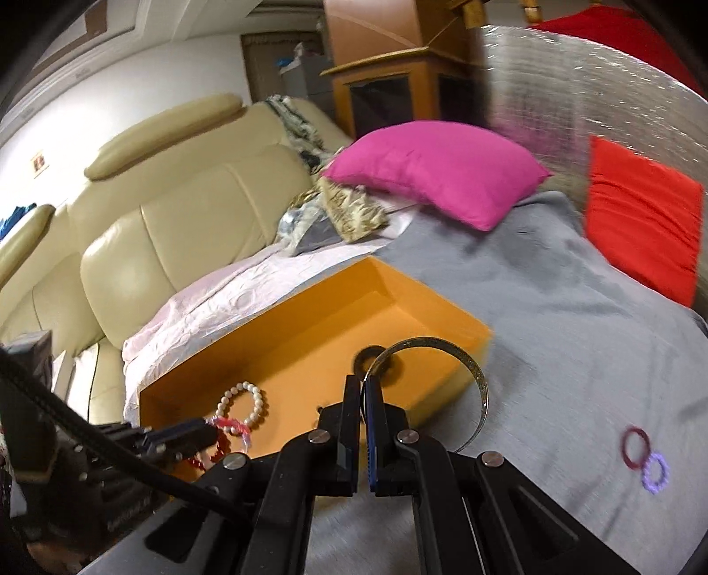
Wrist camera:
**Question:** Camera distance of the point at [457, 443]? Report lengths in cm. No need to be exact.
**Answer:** 22 cm

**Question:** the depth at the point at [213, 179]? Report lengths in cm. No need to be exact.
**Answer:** 55 cm

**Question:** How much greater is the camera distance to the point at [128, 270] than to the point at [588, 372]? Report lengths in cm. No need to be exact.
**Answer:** 20 cm

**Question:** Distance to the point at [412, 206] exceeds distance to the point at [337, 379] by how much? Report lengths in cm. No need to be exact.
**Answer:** 23 cm

